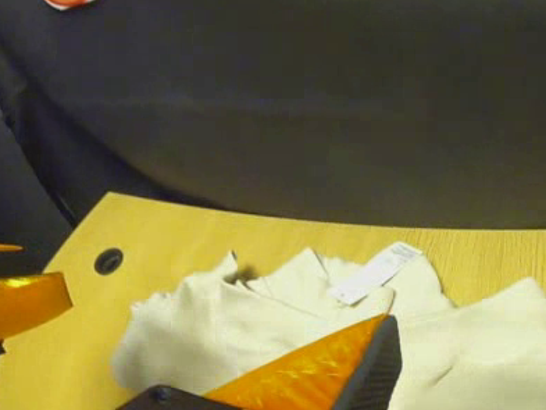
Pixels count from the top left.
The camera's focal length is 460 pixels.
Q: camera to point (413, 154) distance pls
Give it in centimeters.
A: 39.0 centimeters
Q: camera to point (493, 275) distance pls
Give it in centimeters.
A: 38.8 centimeters
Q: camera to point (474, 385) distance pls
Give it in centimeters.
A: 30.2 centimeters
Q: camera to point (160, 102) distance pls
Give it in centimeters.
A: 52.3 centimeters
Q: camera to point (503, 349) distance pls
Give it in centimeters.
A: 31.5 centimeters
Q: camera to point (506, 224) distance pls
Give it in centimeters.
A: 41.3 centimeters
